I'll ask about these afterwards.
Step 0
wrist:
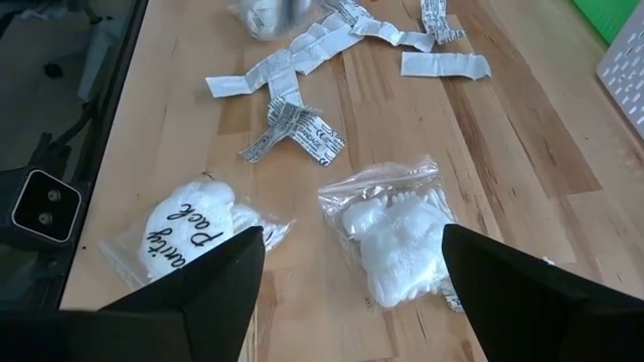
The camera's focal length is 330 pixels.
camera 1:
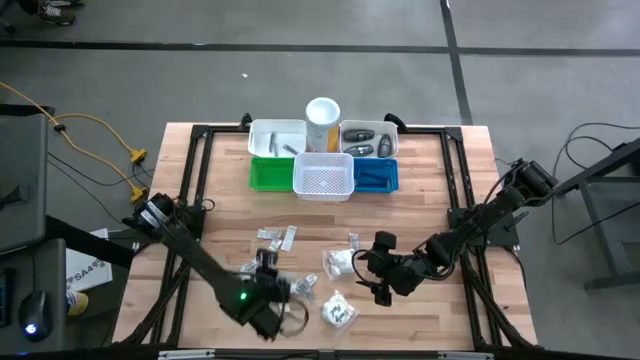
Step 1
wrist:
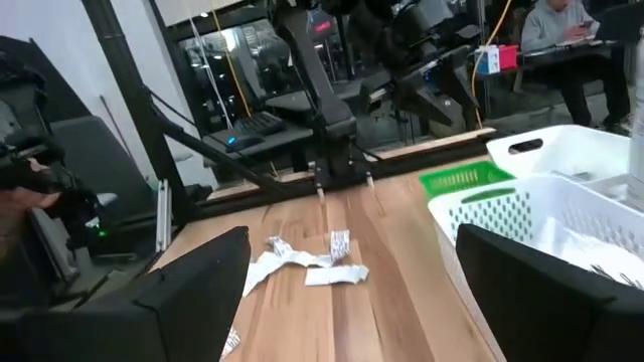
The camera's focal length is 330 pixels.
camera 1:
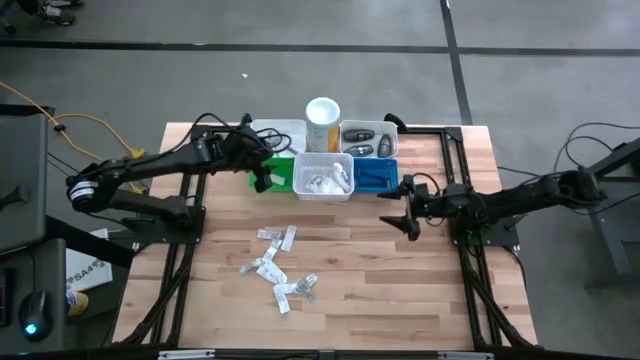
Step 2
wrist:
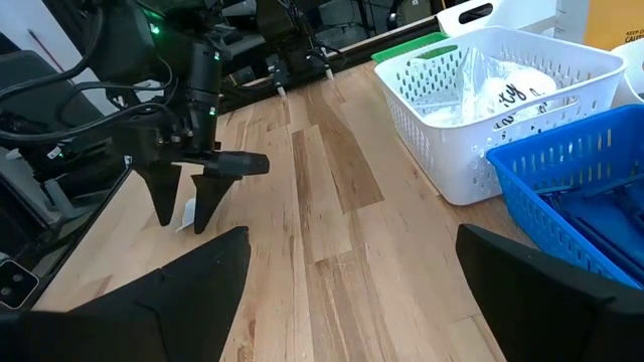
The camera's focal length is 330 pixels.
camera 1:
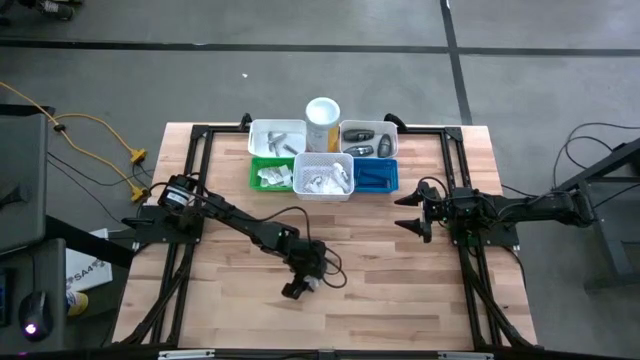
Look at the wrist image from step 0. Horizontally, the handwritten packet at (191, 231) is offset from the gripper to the left.
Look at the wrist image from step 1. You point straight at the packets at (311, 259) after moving 3.6 cm left and 21.5 cm down.
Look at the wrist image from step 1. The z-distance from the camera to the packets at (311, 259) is 46.9 cm.
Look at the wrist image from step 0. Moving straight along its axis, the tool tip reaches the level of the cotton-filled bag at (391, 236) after 9.1 cm.
